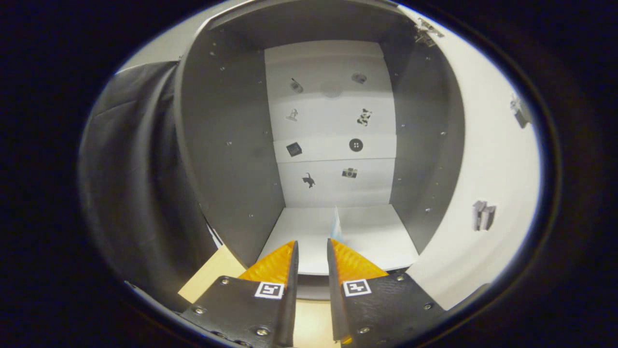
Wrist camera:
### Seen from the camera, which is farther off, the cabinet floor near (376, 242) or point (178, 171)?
point (178, 171)

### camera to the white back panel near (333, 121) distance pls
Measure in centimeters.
40.1 cm

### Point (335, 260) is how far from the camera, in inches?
4.2 in

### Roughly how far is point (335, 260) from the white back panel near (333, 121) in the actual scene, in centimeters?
39.2 cm

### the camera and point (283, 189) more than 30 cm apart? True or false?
true

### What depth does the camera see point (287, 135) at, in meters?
0.430 m

